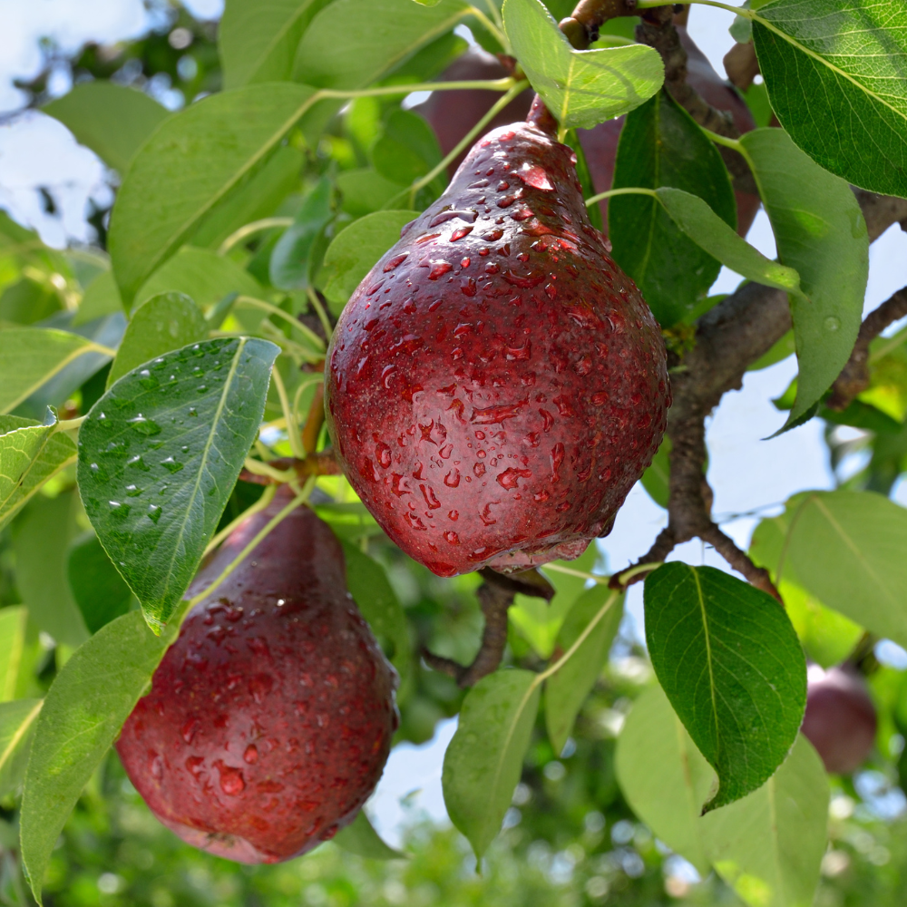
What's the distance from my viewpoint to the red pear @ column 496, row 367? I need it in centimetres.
It's 28.7 centimetres away.
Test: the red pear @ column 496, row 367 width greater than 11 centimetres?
No.
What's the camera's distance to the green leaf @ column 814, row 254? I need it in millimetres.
That's 353 millimetres.
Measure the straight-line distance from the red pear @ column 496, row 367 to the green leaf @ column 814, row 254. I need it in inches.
I get 4.3 inches.
